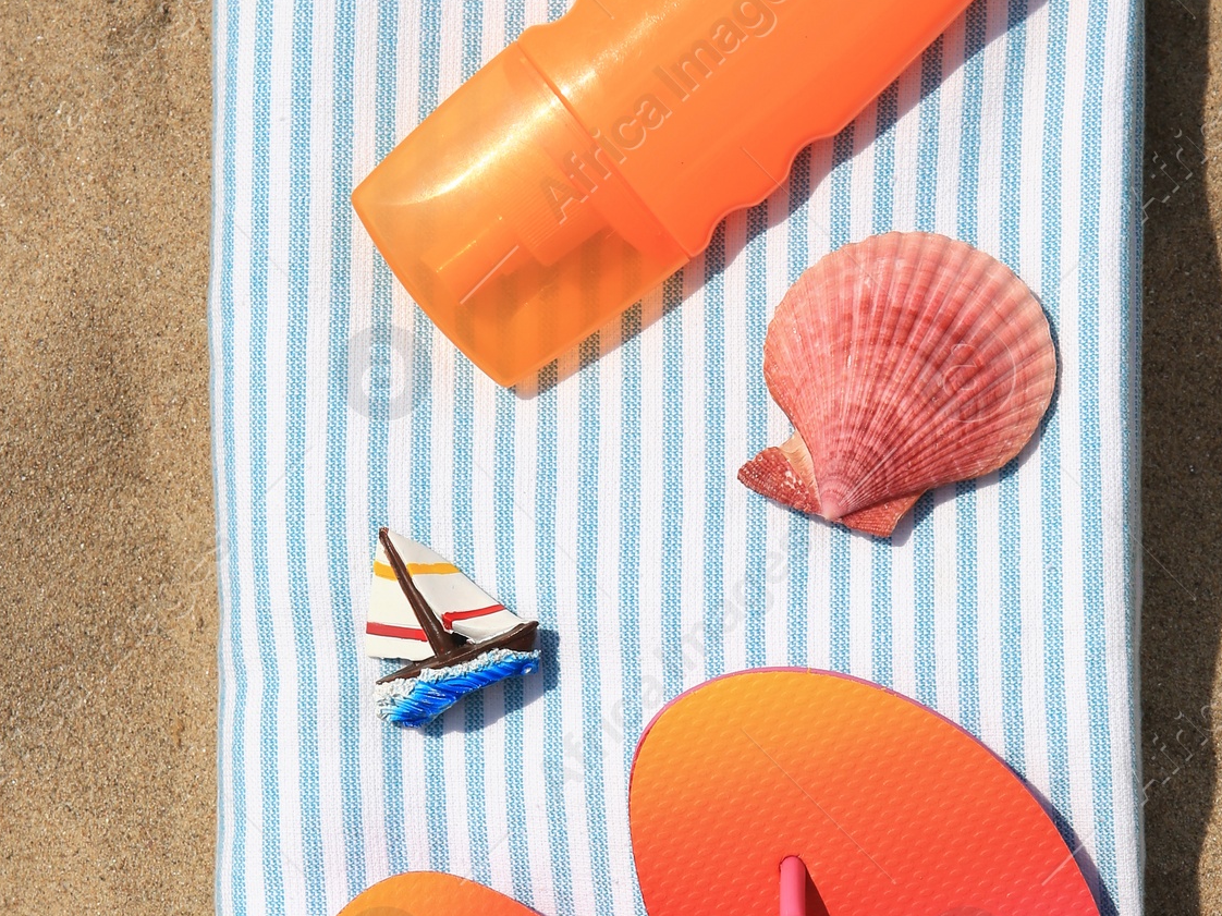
Input: Depth of the orange sunscreen bottle at [688, 80] from the viewer? Roughly is fine.
Output: about 16 inches
Input: How far from the camera would you say the striped beach towel at [615, 443] is? Roughly is fine.
Output: about 17 inches
Input: Is the pink scallop seashell at [901, 378] in excess of 10 inches from the lens?
Output: yes
Input: If I'm looking through this camera, how far away is the spot at pixel [370, 352]? Roughly is fine.
Output: about 17 inches
